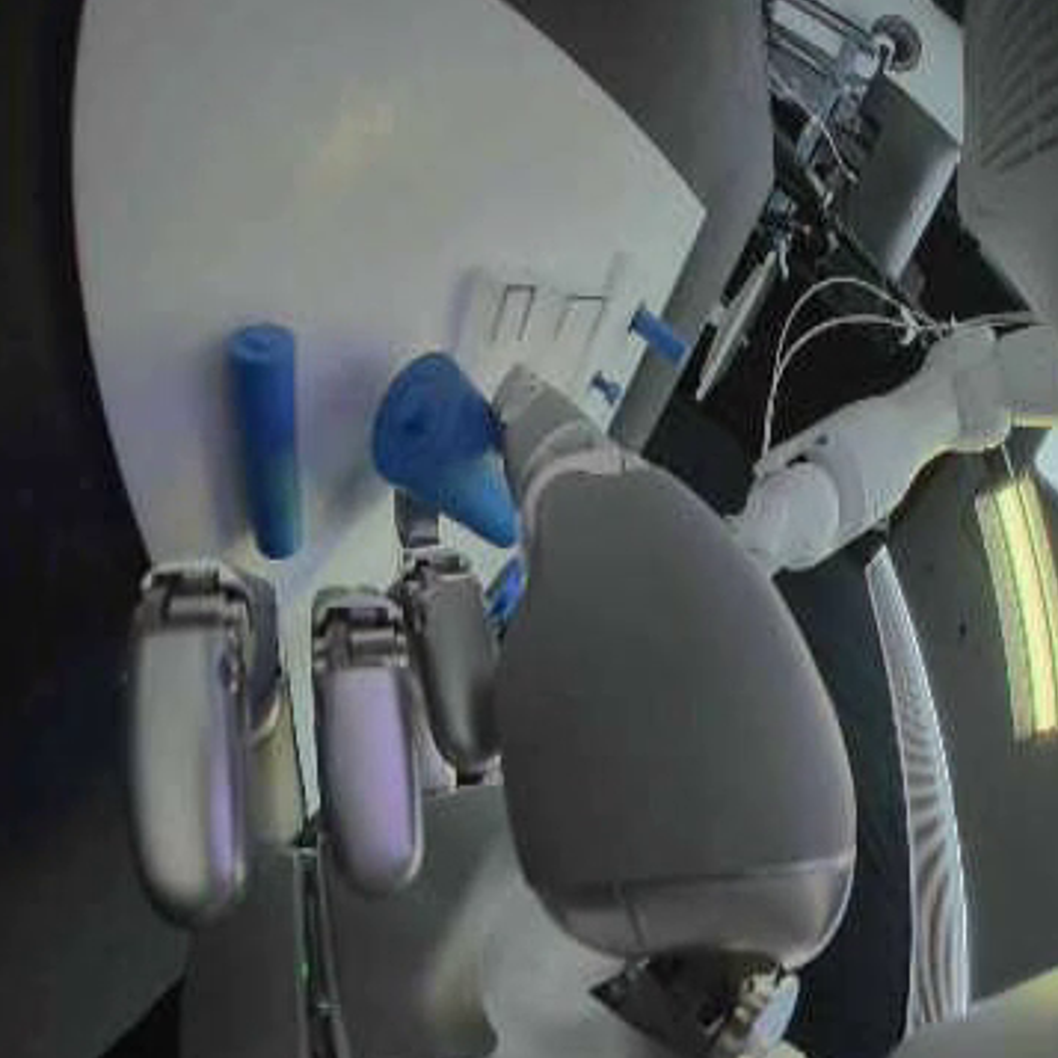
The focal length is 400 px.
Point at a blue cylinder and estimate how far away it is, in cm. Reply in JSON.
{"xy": [265, 434], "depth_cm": 7.4}
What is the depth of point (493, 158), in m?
0.098
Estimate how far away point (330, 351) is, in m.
0.094
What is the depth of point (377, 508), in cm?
15.0
